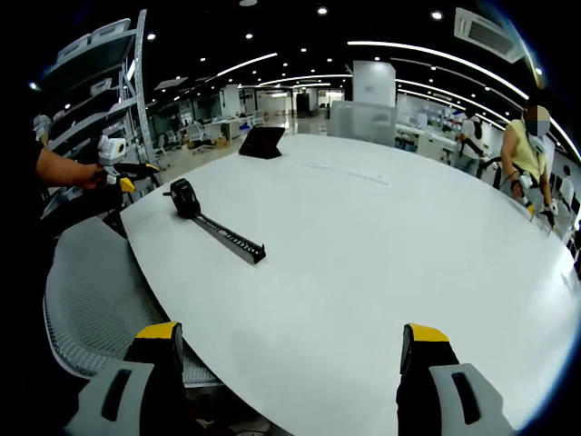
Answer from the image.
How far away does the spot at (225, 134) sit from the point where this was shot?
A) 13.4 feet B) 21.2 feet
A

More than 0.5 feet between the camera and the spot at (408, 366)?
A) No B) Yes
A

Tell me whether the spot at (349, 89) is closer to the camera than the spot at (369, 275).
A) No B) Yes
A

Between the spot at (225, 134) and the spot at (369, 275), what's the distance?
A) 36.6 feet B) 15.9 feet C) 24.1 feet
B

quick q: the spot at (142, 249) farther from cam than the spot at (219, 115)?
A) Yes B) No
B

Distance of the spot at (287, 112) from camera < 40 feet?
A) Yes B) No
A

